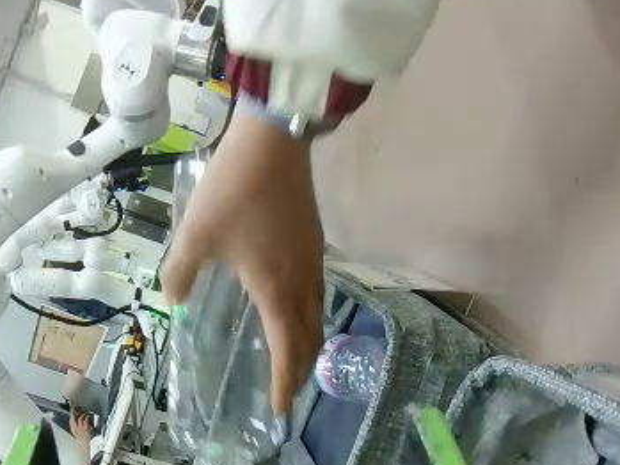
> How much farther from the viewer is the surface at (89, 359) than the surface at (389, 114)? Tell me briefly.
Close to 2578 millimetres.
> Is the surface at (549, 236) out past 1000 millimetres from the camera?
No
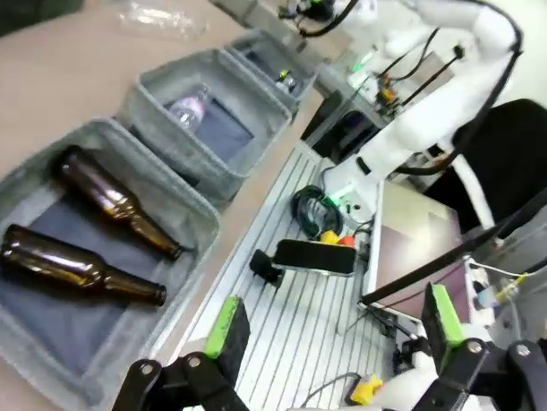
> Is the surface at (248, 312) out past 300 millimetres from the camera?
Yes
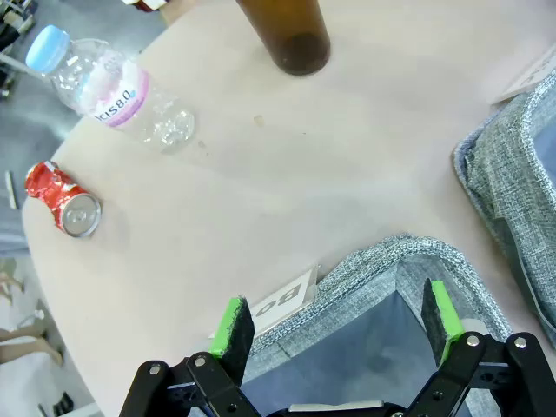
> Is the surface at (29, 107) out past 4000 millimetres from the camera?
No
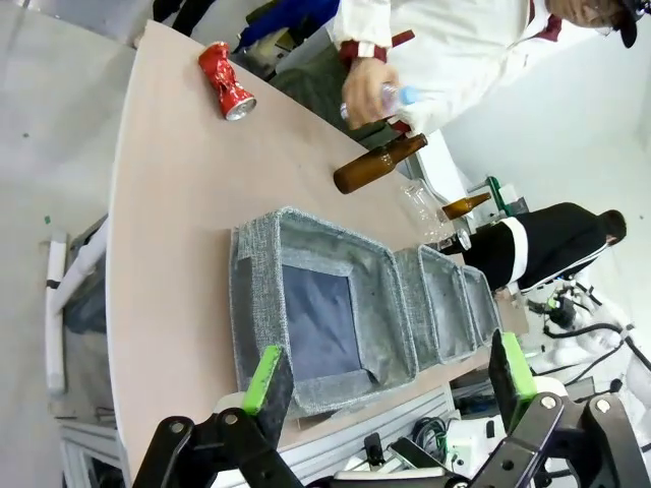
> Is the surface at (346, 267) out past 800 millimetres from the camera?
No
